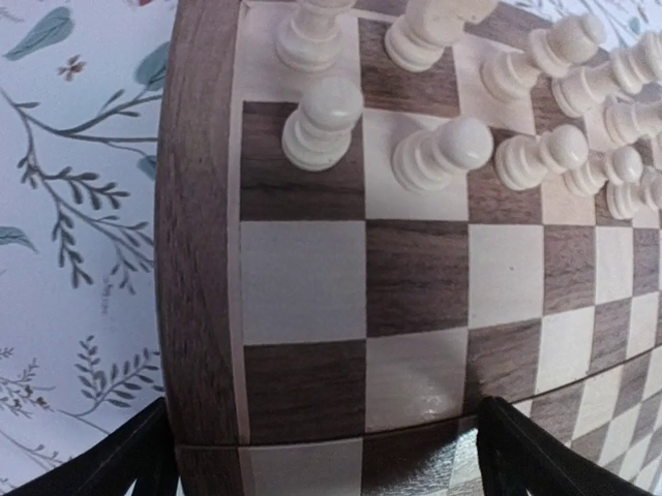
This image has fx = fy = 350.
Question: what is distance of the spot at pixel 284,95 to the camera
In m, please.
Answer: 0.081 m.

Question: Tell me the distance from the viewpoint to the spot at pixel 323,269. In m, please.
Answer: 0.082 m.

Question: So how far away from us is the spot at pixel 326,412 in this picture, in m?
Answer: 0.082 m.

